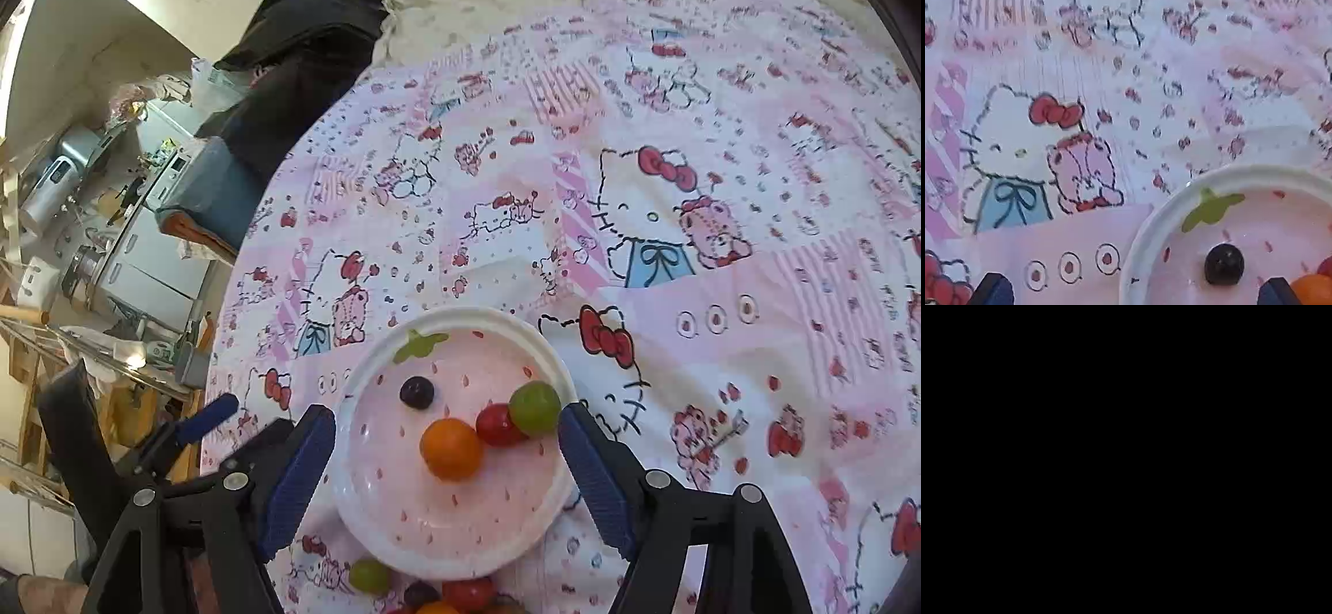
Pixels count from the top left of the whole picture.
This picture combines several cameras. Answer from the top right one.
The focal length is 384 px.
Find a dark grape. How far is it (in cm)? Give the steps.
Location: (1223, 265)
Opposite edges: (1223, 242), (1223, 286)
Span in the image = 286 - 242 = 44 px
Actual span ≈ 2.7 cm
Depth = focal length × actual span / span in the image = 384 × 2.7 / 44 = 23.6 cm
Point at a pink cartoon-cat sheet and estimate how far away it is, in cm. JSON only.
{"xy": [1020, 154], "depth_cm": 26.1}
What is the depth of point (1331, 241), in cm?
24.4
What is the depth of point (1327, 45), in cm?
35.0
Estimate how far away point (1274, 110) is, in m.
0.299
